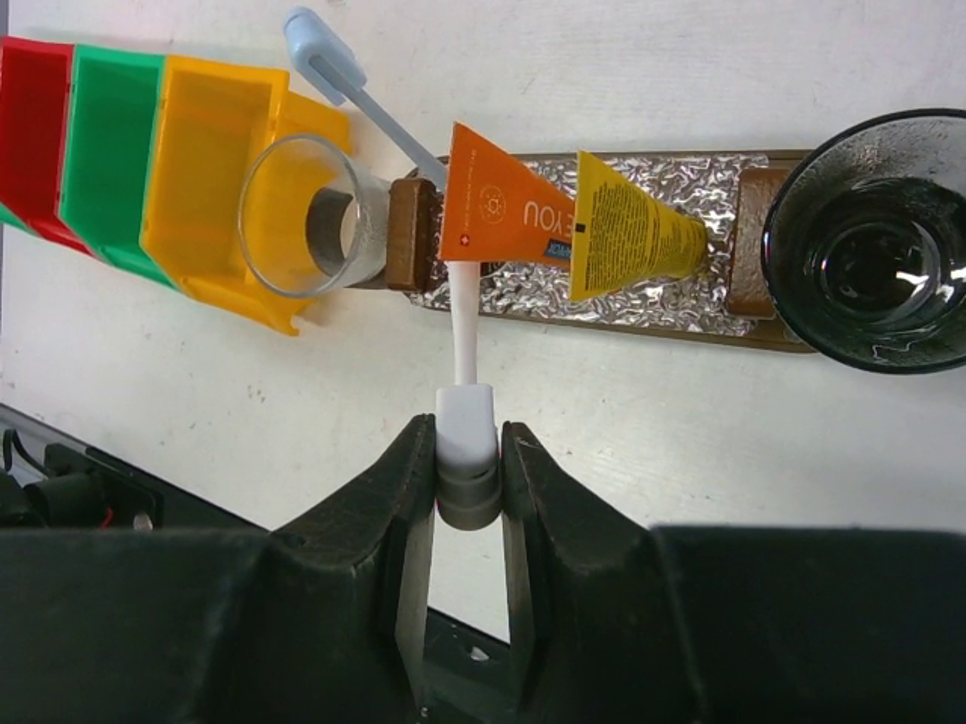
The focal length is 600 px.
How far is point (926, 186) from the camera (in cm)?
21.5
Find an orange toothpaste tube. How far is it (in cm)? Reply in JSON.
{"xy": [504, 214], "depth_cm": 21.9}
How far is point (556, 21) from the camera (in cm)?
37.0
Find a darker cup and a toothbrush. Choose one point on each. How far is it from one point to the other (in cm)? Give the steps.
Darker cup: pixel (864, 245), depth ≈ 27.7 cm
Toothbrush: pixel (468, 490), depth ≈ 12.8 cm
Gap across the image ≈ 20.1 cm
Depth gap = 27.7 - 12.8 = 14.9 cm
Total distance = sqrt(gap across the image^2 + depth gap^2) = sqrt(20.1^2 + 14.9^2) = 25.0 cm
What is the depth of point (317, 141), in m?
0.290
